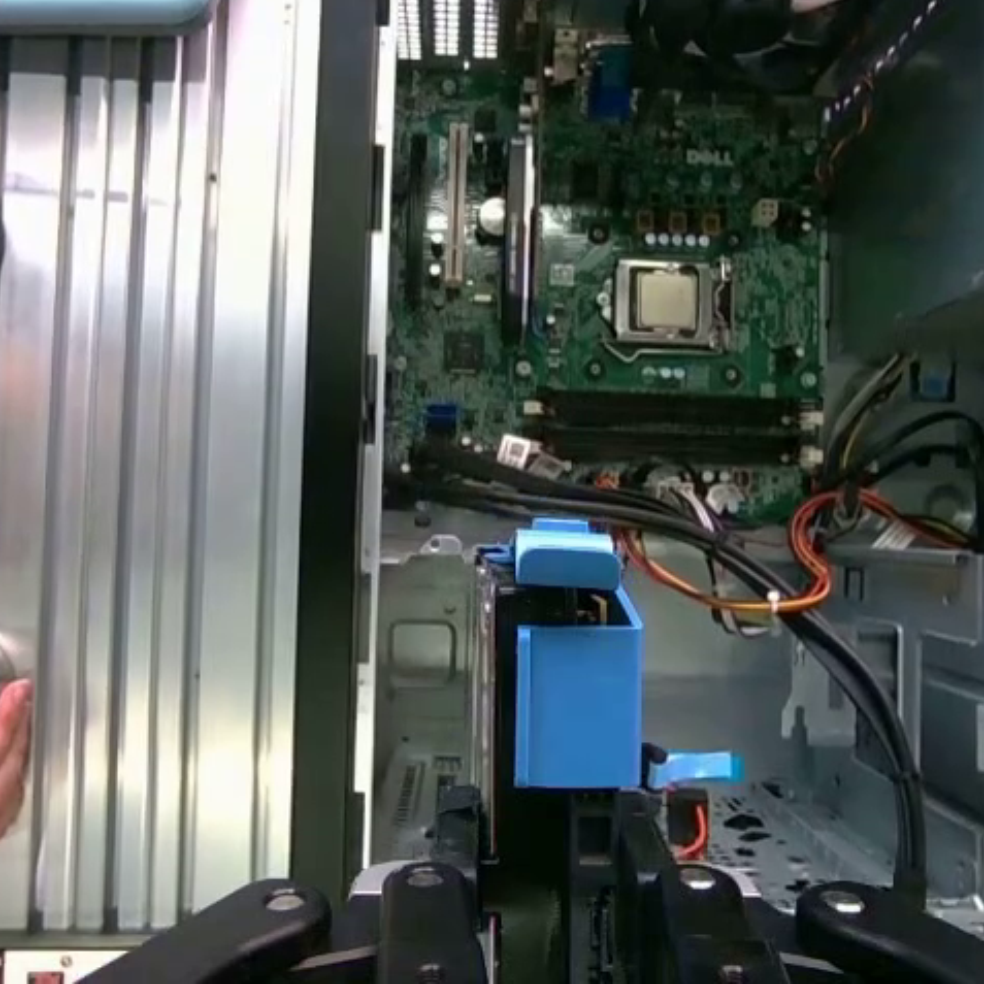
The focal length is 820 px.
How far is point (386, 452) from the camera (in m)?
0.43
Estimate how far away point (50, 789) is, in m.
0.44
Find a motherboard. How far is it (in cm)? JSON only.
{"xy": [609, 250], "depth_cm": 44.4}
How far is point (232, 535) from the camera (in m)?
0.45
